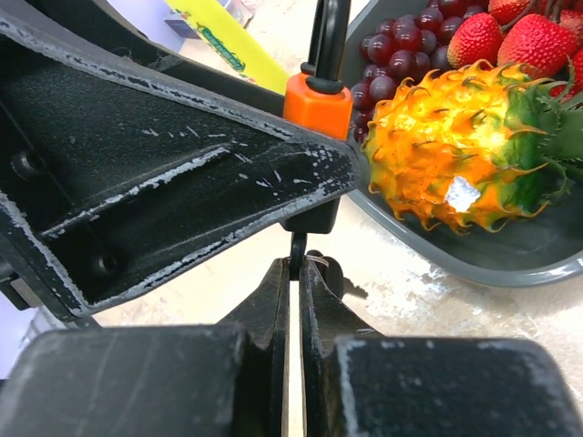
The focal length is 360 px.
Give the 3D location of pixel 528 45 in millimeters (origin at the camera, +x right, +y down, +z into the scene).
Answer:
(133, -103, 204)

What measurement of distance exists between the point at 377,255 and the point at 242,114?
0.229m

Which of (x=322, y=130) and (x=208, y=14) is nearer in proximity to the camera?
(x=322, y=130)

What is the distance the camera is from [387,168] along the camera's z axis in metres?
0.217

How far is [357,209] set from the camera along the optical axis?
0.321 m

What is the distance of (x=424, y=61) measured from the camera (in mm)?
269

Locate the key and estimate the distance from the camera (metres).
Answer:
[297,248], 0.128 metres

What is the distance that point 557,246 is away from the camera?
8.85 inches

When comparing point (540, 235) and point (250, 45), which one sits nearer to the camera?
point (540, 235)

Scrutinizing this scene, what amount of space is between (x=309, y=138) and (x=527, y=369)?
0.073 m

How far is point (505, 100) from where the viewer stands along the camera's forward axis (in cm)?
17.6

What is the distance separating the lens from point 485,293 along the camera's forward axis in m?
0.243

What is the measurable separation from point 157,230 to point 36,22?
0.174ft

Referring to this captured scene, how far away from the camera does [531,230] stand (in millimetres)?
237

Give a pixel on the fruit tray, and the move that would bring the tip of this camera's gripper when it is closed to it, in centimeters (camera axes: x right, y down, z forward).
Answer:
(473, 269), offset (9.6, 0.7, 4.4)

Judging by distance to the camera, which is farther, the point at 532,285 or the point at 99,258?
the point at 532,285

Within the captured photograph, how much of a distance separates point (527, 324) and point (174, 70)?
0.797 feet

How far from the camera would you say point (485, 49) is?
0.242 meters

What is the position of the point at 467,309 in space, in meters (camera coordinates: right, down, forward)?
(0.116, 0.059, 0.245)
